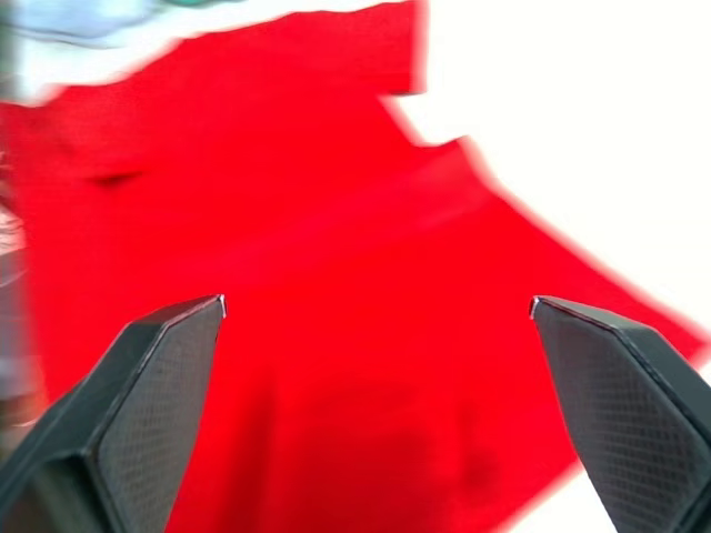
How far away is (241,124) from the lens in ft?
0.947

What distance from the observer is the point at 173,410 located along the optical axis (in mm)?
75

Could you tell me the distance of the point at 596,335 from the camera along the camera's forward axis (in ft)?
0.253

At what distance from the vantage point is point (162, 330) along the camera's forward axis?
7.2 centimetres

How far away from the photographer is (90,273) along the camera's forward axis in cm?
22.1

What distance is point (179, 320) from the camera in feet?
0.258

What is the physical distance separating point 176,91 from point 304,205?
0.171 m

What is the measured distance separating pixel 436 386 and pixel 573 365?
2.59 inches

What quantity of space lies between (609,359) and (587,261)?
0.420ft

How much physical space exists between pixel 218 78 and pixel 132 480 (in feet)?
1.054

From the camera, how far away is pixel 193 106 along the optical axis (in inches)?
12.11

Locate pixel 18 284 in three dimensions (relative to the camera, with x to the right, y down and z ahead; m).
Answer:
(-0.168, 0.011, 0.214)

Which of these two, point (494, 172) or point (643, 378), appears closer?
point (643, 378)

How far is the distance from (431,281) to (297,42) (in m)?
0.249

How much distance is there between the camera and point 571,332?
0.087 metres

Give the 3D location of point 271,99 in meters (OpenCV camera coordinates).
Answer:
(-0.058, -0.114, 0.301)

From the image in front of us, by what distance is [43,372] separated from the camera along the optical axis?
179mm

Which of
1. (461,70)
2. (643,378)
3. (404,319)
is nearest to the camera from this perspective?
(643,378)

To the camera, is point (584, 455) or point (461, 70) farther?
point (461, 70)

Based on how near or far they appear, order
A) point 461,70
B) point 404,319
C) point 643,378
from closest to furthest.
point 643,378 → point 404,319 → point 461,70

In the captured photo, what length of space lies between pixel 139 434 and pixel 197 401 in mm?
24

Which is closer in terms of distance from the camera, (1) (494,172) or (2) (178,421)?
(2) (178,421)

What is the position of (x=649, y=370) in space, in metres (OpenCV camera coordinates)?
(0.045, 0.016, 0.065)
